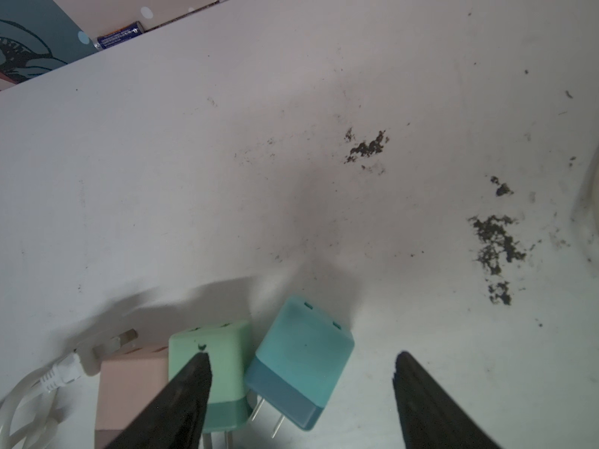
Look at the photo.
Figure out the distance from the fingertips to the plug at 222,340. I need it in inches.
2.2
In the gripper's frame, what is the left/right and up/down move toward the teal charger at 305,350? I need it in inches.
right by 0.1, down by 0.9
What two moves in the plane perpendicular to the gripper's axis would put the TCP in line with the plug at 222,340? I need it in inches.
left by 1.6, down by 0.9
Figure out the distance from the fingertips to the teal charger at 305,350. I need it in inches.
1.3
